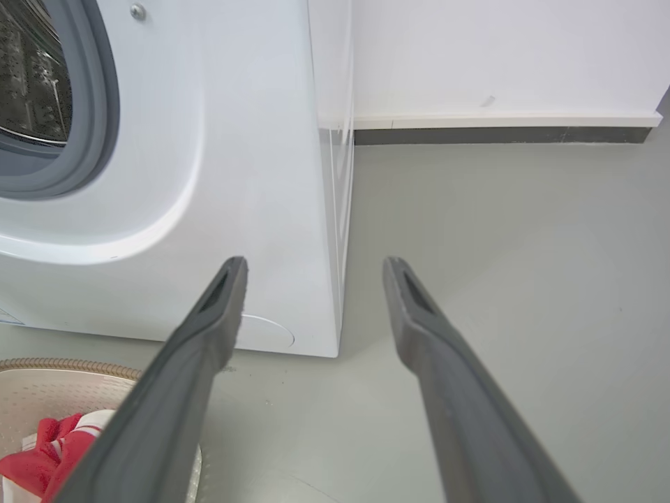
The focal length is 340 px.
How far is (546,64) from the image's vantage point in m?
0.728

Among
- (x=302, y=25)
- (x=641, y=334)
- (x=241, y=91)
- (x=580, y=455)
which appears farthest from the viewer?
(x=641, y=334)

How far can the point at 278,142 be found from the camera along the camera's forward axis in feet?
0.761

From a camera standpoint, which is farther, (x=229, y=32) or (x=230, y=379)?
(x=230, y=379)

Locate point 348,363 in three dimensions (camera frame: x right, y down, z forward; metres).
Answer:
(0.020, 0.171, 0.531)

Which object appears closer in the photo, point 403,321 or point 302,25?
point 403,321

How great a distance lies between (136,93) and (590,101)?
91.6 cm

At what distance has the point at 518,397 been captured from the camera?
48.9 cm

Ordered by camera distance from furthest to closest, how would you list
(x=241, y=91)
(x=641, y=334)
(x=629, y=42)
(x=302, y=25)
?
(x=629, y=42)
(x=641, y=334)
(x=241, y=91)
(x=302, y=25)

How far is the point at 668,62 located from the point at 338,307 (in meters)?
0.846

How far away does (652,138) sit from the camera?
847 mm

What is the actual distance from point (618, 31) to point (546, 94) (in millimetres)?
156

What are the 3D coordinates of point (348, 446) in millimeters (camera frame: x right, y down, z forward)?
(18, 257, 457)

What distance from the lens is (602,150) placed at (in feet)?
2.716

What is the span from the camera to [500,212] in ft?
2.370

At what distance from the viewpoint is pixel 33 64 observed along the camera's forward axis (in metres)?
0.525

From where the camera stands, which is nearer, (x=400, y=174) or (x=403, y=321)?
(x=403, y=321)

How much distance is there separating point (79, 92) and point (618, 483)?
2.245 ft

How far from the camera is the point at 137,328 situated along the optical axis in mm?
494

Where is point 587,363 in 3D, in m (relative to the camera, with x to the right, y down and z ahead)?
(0.365, 0.162, 0.515)

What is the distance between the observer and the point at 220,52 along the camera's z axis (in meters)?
0.189

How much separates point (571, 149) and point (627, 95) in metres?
0.146

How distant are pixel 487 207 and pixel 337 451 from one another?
54.9 cm
